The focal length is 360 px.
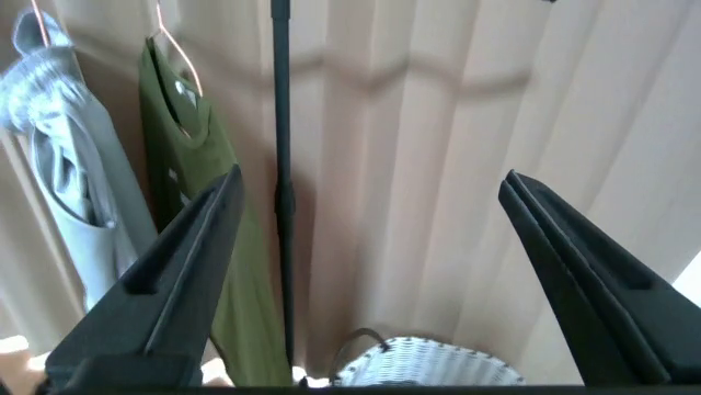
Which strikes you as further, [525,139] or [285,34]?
[525,139]

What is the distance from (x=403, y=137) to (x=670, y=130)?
465 millimetres

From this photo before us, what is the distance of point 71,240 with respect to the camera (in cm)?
37.7

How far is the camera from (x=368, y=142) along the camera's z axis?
67.6 centimetres

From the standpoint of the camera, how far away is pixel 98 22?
58.8 centimetres

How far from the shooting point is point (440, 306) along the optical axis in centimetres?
91.2

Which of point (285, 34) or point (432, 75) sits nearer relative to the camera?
point (285, 34)

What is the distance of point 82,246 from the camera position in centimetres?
38.1

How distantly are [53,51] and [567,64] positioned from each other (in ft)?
2.31

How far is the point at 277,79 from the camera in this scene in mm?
430

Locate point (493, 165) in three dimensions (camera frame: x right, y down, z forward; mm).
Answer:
(274, -67, 690)

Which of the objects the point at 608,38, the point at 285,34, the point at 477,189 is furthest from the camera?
the point at 477,189

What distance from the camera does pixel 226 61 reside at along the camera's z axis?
0.62 m

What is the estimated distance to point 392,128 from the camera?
659 mm

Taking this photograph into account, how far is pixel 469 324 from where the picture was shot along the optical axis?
95.1 centimetres

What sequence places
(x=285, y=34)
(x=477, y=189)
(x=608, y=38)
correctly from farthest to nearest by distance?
(x=477, y=189) > (x=608, y=38) > (x=285, y=34)

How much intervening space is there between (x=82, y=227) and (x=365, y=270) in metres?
0.59

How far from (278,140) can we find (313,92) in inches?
8.19

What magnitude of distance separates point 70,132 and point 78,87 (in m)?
0.05

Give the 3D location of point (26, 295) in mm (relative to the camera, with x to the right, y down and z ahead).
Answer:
(-919, 269, 993)

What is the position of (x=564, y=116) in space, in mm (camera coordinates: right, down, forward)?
(377, -148, 631)

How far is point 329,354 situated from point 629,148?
0.88 metres

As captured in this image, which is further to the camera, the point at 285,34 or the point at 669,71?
the point at 669,71
